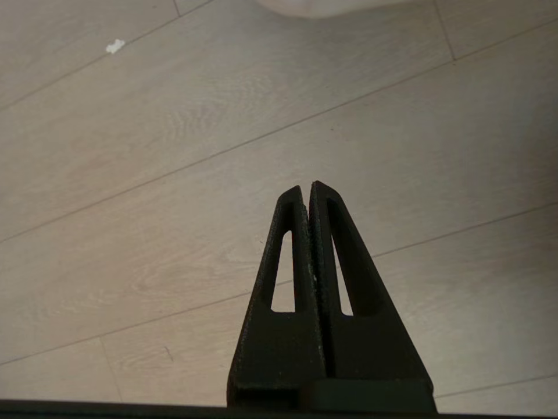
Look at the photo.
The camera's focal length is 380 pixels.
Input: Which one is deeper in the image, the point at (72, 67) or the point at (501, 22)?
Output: the point at (72, 67)
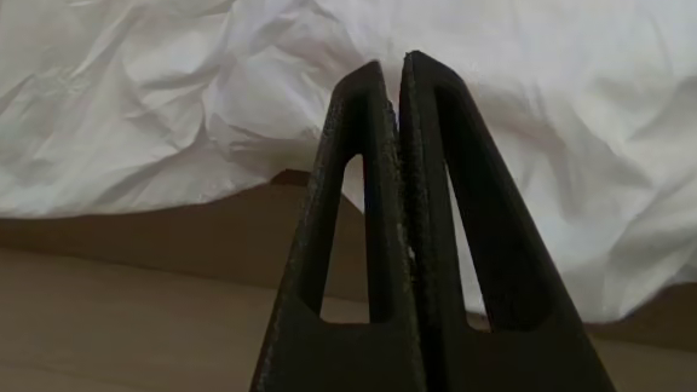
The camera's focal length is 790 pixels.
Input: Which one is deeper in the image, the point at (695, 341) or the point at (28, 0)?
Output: the point at (695, 341)
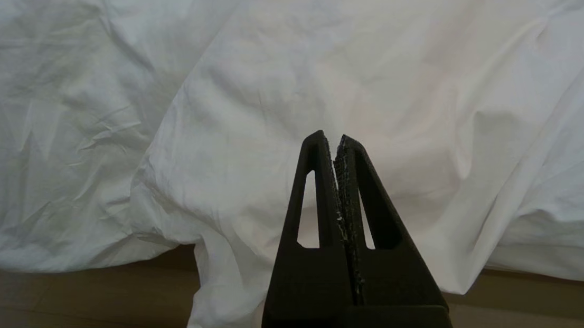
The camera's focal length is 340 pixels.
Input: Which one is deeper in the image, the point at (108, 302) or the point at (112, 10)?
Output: the point at (108, 302)
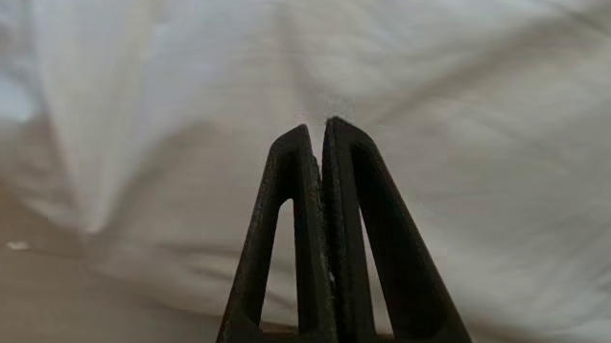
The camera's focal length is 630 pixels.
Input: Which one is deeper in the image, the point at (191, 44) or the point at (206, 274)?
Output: the point at (206, 274)
